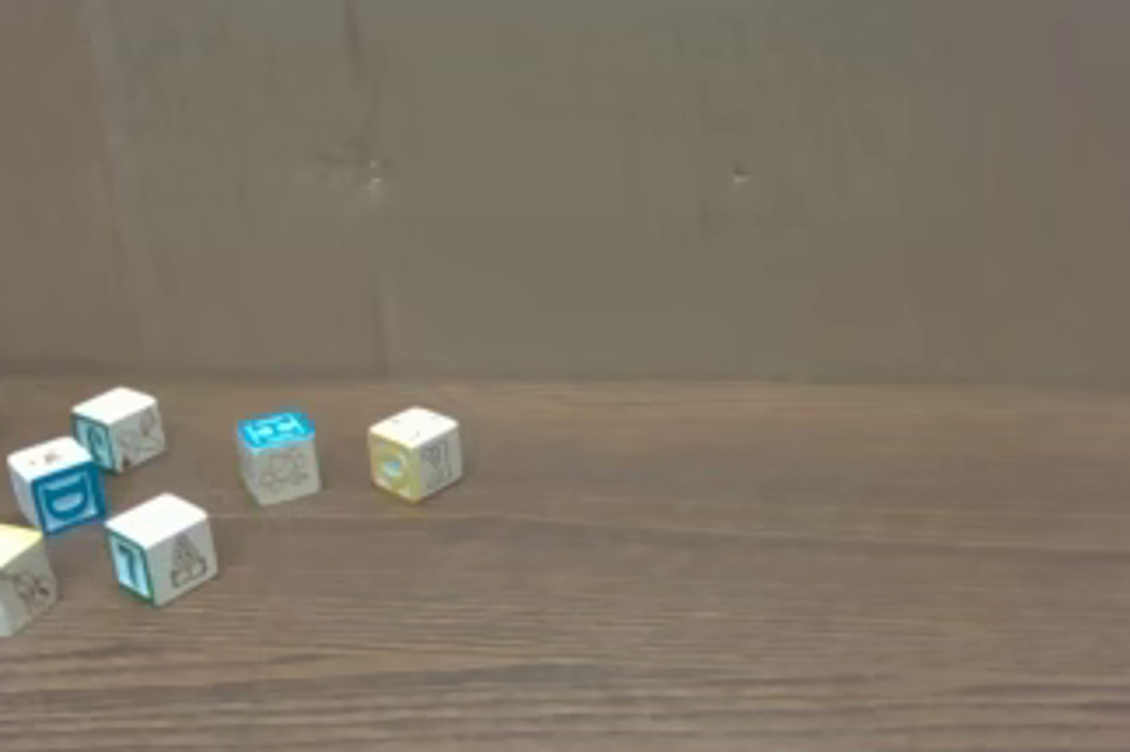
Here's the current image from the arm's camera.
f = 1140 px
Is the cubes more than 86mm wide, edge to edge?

No

